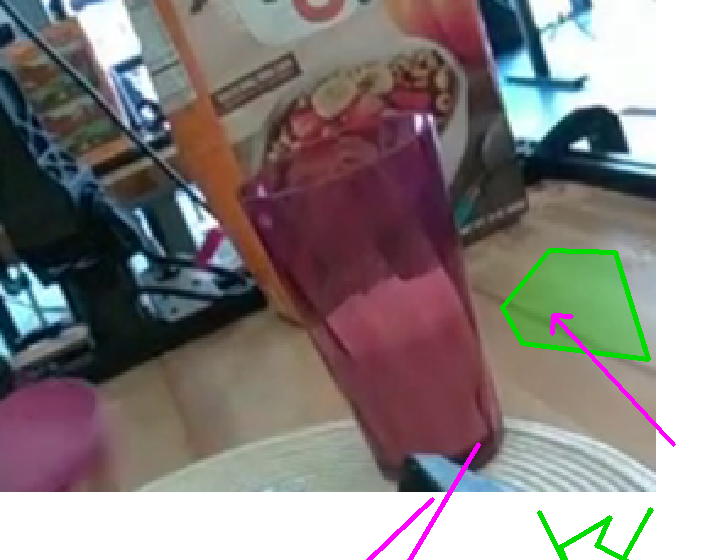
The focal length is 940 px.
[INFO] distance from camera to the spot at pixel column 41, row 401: 65cm.
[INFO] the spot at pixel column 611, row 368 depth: 49cm.
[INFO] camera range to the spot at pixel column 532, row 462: 43cm.
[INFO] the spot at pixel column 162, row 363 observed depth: 74cm.
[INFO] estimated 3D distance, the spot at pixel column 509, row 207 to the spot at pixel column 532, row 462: 31cm.
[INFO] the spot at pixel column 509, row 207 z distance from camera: 72cm.
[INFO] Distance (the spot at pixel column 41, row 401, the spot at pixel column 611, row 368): 38cm.
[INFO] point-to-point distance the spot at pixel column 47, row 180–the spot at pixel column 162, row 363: 17cm.
